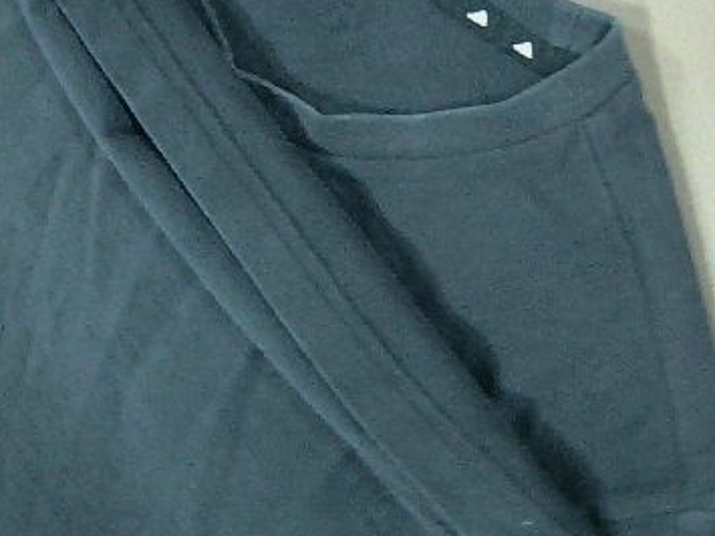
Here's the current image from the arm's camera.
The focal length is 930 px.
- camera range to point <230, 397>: 34.2cm
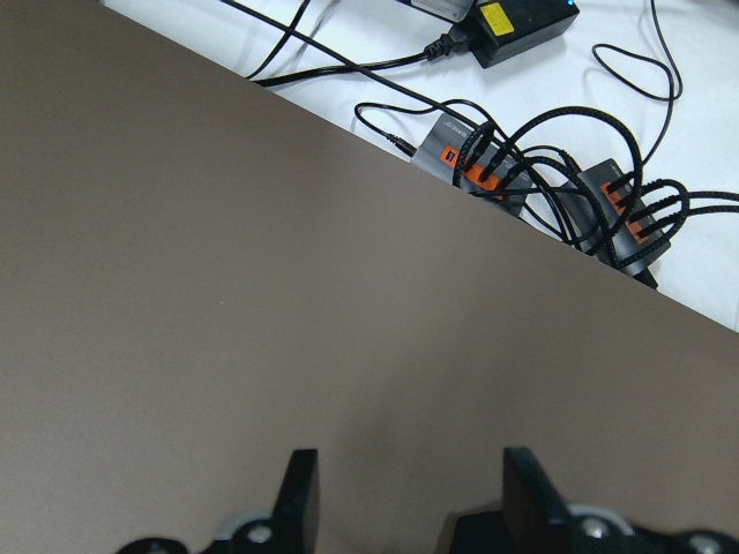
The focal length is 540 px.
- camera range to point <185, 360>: 28.3cm
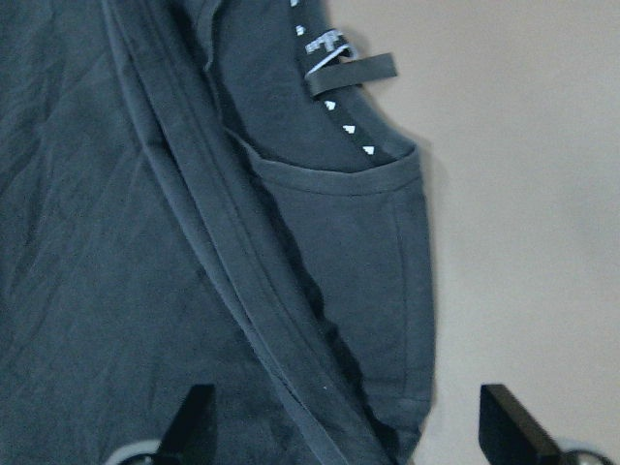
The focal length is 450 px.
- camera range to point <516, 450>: 11.3cm
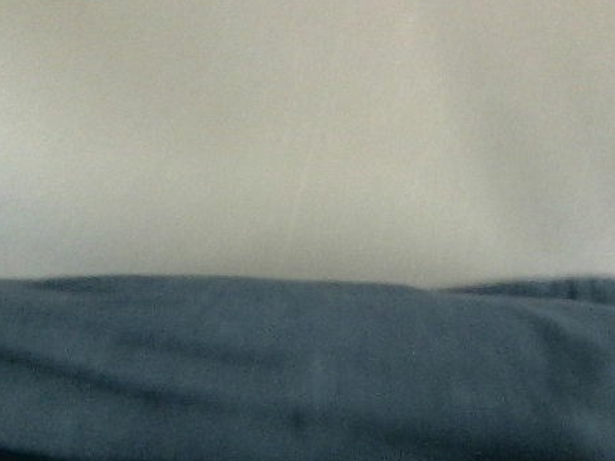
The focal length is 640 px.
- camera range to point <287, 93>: 21.7cm
